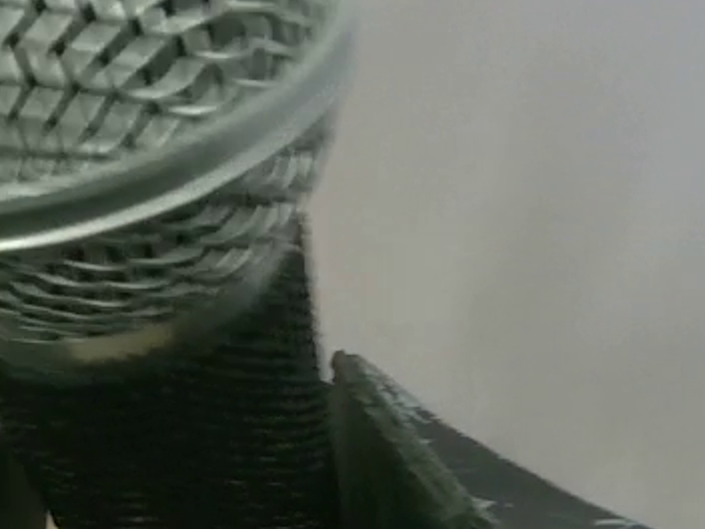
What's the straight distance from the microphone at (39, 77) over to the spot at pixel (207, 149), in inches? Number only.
0.5
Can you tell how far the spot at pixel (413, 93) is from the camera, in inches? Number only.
13.6
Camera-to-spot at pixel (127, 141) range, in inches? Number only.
2.5
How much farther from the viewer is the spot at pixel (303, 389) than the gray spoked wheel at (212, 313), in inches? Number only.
Not in the image.
